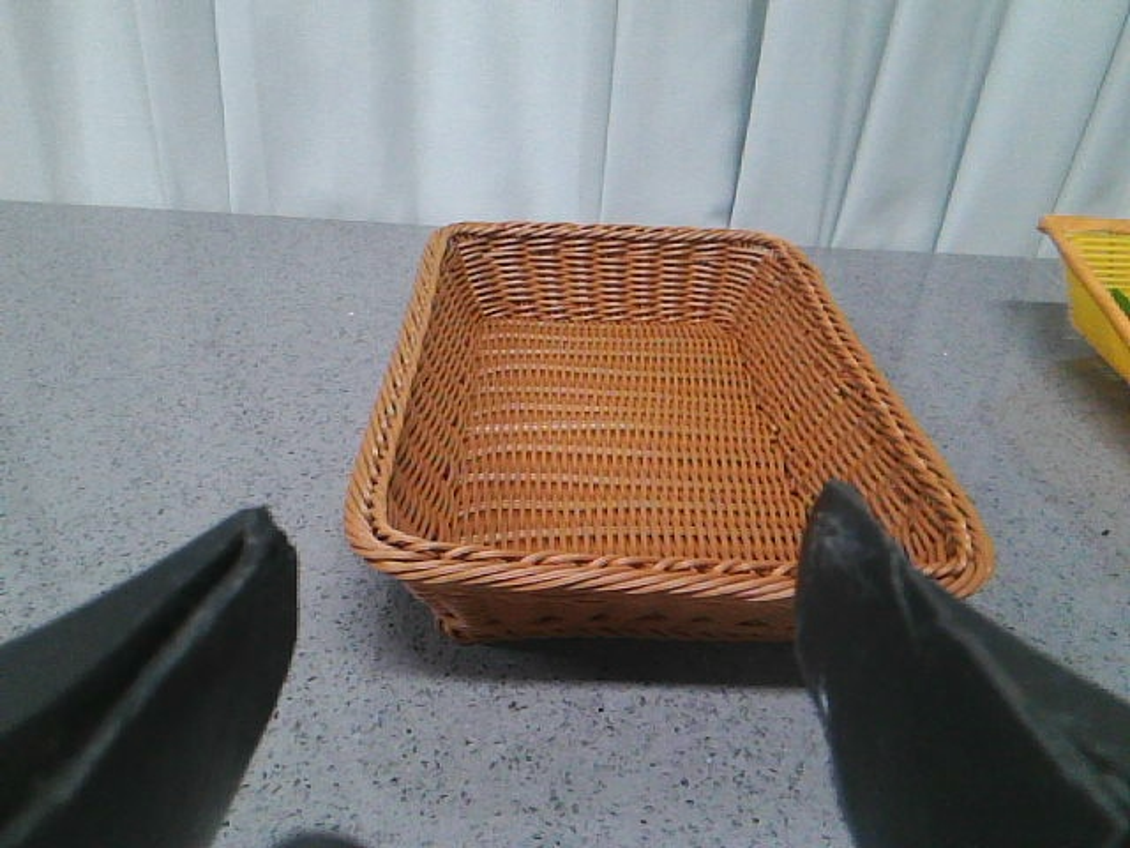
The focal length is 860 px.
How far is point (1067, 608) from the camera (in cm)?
39.3
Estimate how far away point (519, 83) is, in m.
0.703
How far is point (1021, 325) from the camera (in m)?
0.656
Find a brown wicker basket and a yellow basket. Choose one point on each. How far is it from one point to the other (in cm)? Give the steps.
Brown wicker basket: pixel (618, 414), depth ≈ 48.9 cm
Yellow basket: pixel (1092, 246), depth ≈ 62.2 cm
Difference across the image ≈ 36.3 cm
Depth difference = 62.2 − 48.9 = 13.3 cm
Distance = √(difference across the image² + depth difference²) = √(36.3² + 13.3²) = 38.7 cm
